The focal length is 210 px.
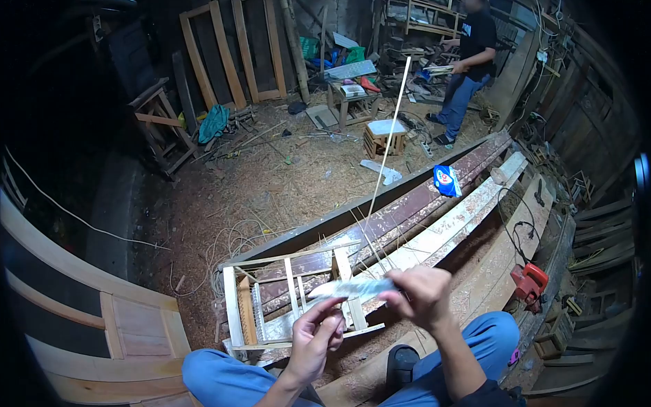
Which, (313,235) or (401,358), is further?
(313,235)

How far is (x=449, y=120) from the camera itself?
162.1 cm

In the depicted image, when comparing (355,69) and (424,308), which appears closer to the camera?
(424,308)

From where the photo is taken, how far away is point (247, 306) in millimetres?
507

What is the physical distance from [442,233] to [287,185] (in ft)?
3.748

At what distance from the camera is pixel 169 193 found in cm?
157.7

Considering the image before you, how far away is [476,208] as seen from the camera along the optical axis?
795mm

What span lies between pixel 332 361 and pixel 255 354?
1.674ft

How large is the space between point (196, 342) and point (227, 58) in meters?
2.683

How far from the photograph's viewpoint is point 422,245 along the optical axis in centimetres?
72.2

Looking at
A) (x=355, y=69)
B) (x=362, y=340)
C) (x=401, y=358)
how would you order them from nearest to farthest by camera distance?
(x=401, y=358) → (x=362, y=340) → (x=355, y=69)

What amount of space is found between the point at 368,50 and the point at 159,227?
3.276 meters

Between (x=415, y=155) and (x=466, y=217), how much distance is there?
107.2cm

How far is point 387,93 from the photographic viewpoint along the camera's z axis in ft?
6.814

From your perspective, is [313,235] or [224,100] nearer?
[313,235]

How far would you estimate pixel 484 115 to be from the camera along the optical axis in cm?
206.4

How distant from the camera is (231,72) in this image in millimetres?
1917

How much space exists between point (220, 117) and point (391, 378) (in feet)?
7.543

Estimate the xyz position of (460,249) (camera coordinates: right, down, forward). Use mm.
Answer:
(799, 271, 1057)

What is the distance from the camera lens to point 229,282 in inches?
17.46

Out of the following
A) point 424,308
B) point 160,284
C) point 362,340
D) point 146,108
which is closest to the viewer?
point 424,308

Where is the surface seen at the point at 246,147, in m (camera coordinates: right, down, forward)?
(-0.741, -0.531, 1.851)

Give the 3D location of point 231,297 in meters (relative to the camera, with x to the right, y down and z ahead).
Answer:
(-0.216, 0.215, 0.422)
